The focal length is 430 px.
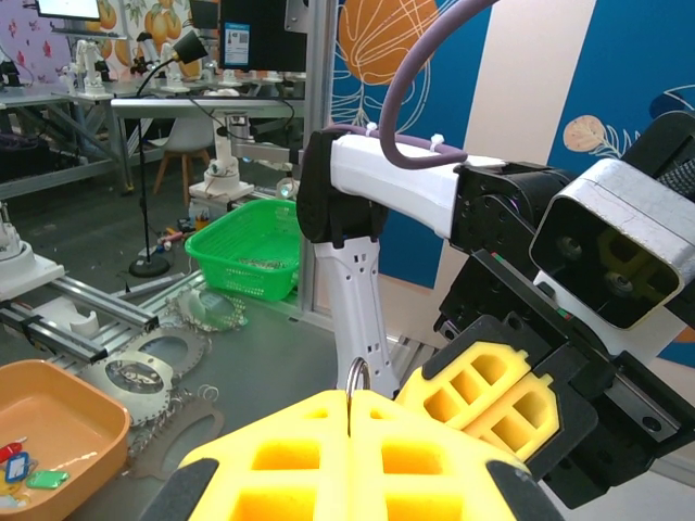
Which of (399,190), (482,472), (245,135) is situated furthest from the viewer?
(245,135)

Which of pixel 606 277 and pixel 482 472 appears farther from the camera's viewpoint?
pixel 606 277

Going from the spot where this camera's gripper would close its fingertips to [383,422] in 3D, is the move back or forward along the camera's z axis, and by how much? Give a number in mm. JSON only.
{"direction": "back", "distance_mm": 19}

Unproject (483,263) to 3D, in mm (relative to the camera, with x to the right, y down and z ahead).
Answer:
(58, 1, 179)

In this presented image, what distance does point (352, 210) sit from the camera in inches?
18.20

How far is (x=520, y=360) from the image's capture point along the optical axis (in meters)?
0.153

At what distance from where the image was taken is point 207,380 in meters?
0.703

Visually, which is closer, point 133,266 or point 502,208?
point 502,208

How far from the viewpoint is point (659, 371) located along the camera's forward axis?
66.0 centimetres

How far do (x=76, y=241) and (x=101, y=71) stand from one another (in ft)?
4.567

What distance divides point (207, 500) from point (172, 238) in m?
3.015

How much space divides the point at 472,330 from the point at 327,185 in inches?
11.91

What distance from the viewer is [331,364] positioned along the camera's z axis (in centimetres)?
76.3

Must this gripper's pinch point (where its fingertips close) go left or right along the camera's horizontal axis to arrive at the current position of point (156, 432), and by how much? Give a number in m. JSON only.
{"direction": "left", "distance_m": 0.270}

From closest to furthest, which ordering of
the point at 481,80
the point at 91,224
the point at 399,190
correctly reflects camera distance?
the point at 399,190, the point at 481,80, the point at 91,224

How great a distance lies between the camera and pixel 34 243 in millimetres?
2704

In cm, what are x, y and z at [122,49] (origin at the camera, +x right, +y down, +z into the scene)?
(-200.5, -189.7, 379.4)

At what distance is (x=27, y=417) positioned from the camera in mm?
609

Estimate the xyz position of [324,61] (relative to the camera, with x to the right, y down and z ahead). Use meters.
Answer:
(-0.034, -0.322, 0.686)

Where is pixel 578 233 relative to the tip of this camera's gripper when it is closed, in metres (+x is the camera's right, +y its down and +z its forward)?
(0.070, -0.042, 0.036)

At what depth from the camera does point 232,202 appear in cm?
134.3

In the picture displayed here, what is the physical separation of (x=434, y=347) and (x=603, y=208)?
74.0 centimetres

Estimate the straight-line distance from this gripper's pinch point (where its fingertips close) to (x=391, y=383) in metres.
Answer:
0.423

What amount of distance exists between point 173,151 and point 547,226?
139.65 inches

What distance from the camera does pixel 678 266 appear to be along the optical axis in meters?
0.110

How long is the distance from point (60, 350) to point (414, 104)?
0.728 meters

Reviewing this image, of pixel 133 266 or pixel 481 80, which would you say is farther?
pixel 133 266
